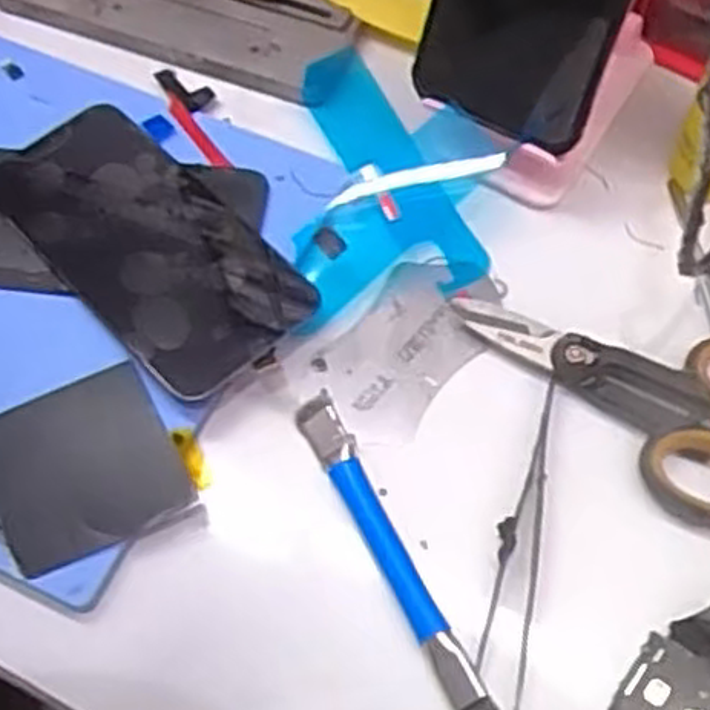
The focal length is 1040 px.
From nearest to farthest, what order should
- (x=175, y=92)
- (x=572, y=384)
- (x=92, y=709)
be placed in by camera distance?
(x=92, y=709)
(x=572, y=384)
(x=175, y=92)

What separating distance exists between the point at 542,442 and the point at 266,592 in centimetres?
12.0

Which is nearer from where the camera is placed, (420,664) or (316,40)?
(420,664)

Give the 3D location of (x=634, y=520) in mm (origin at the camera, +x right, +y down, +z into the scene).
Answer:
(106, 63, 393)

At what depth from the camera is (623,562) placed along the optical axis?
384mm

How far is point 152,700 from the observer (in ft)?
1.200

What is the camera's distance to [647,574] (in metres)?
0.382

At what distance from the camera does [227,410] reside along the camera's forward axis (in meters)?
0.421

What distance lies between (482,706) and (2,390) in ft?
0.731

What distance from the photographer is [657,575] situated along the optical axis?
381mm

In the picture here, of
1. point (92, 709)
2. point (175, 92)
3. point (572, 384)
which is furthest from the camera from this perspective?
point (175, 92)

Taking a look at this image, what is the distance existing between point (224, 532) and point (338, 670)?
6.9 centimetres

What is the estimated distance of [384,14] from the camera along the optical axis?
0.508 m

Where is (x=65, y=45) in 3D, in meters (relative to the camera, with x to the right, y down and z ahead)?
(-0.143, -0.153, 0.525)

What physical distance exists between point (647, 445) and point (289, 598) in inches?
5.90

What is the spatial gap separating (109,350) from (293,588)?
4.80 inches

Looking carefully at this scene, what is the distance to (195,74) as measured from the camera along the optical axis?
50.1 centimetres

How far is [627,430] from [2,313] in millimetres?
260

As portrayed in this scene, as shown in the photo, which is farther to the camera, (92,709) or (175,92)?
(175,92)

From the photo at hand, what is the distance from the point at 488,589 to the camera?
1.240 ft

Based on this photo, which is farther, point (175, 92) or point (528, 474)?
point (175, 92)

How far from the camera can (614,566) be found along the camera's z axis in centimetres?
38.4

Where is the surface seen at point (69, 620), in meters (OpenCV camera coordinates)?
(-0.105, 0.097, 0.380)
